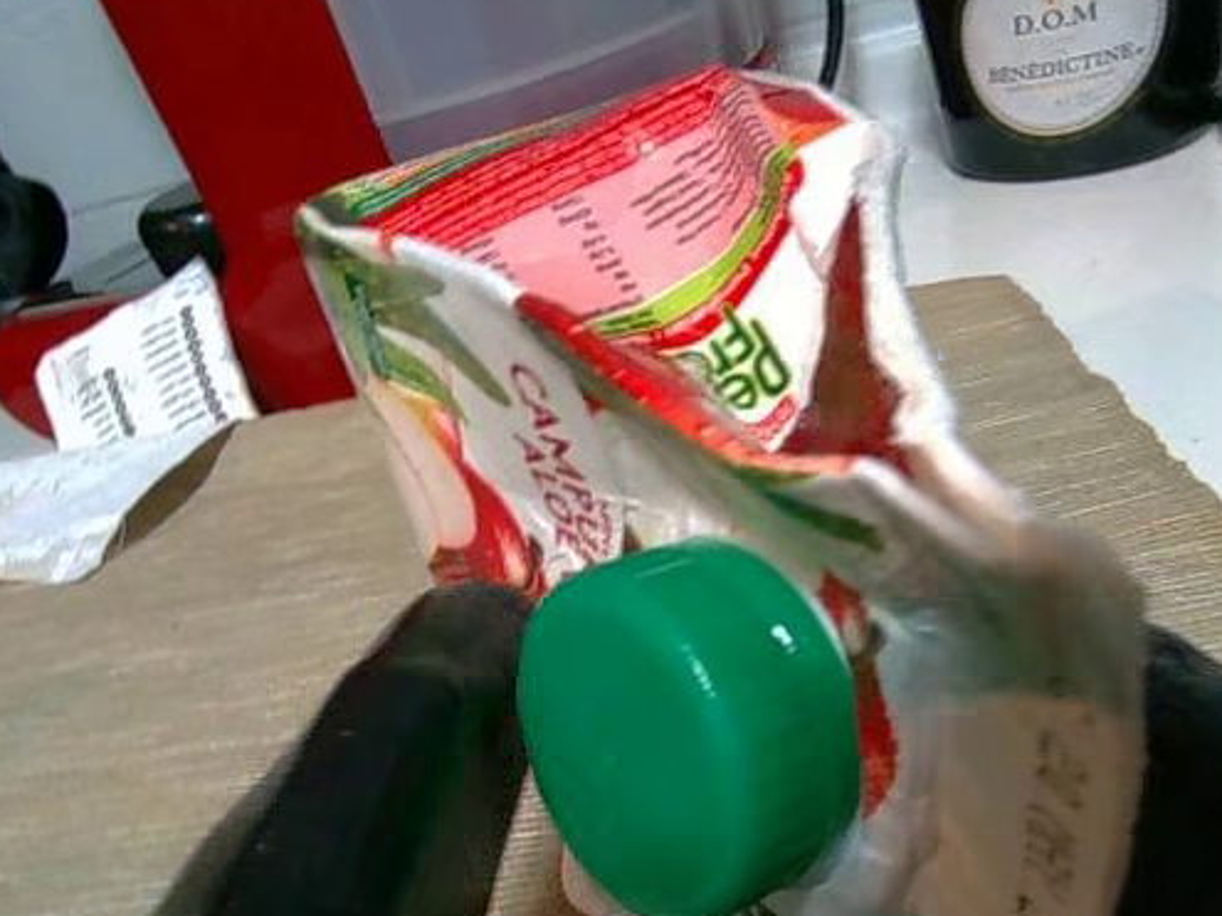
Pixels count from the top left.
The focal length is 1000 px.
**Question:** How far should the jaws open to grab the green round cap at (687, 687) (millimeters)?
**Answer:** Approximately 27 mm.

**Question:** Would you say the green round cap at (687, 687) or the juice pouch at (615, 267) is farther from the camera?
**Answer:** The more distant is the juice pouch.

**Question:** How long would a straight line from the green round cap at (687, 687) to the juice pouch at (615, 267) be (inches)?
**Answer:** I get 2.6 in.

